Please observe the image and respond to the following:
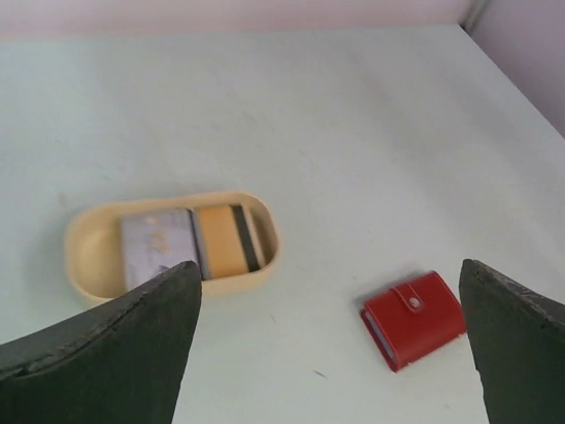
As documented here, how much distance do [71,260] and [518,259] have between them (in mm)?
510

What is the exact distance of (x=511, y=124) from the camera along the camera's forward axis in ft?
2.360

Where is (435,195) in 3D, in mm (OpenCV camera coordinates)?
(209, -23, 584)

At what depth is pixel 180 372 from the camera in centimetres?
13.3

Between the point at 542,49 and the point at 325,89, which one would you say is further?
the point at 542,49

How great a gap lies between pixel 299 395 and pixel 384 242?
0.206 meters

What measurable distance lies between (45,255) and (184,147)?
7.51 inches

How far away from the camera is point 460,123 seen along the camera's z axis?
27.15 inches

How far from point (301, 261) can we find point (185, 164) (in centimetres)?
17.9

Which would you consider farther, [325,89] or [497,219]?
[325,89]

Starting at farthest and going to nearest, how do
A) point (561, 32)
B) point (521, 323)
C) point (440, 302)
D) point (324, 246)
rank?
point (561, 32) → point (324, 246) → point (440, 302) → point (521, 323)

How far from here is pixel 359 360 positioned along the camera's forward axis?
0.434 m

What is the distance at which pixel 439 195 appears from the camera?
1.921 feet

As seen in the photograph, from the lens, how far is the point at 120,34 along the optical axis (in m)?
0.660

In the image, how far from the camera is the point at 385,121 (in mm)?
652

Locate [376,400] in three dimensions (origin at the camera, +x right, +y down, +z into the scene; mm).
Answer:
(91, 181, 414)

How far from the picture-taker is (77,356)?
8.2cm

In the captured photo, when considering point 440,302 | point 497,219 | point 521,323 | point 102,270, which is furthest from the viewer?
point 497,219

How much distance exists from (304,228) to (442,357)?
206 mm

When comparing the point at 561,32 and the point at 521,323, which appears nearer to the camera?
the point at 521,323

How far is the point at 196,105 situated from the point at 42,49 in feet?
0.662

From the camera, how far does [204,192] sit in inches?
20.28

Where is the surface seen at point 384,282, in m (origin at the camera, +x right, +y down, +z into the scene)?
(0.116, 0.079, 0.491)
